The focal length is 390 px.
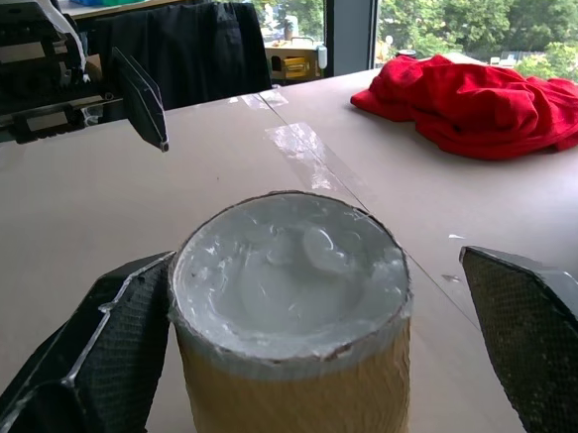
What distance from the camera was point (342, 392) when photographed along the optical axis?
0.234 feet

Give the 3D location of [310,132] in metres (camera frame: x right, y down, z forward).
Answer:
(0.029, -0.112, 0.522)

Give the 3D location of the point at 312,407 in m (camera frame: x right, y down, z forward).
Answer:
(0.004, 0.035, 0.071)

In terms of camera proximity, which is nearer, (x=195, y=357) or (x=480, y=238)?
(x=195, y=357)

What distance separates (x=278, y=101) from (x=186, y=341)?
0.584 metres

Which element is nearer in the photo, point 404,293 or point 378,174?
point 404,293

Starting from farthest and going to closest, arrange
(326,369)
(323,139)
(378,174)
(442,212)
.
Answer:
(323,139) > (378,174) > (442,212) > (326,369)

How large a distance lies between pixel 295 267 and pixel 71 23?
0.211 metres

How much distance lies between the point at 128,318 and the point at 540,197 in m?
0.414

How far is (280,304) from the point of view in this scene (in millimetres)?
80

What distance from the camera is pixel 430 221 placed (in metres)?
0.357

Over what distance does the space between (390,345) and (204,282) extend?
0.039m

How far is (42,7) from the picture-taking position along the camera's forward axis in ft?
0.660

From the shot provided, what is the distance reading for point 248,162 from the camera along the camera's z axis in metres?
0.464

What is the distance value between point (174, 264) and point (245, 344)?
0.025 meters

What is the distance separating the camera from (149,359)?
7.8 cm

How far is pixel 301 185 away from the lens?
1.368 feet

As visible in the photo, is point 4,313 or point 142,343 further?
point 4,313

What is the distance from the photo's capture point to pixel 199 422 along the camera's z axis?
9.0 cm

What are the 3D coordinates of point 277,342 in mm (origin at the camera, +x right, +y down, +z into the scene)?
(-2, 24, 72)

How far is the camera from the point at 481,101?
434mm

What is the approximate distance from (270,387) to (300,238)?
0.035m

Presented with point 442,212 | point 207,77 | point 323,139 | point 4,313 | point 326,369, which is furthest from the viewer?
point 207,77
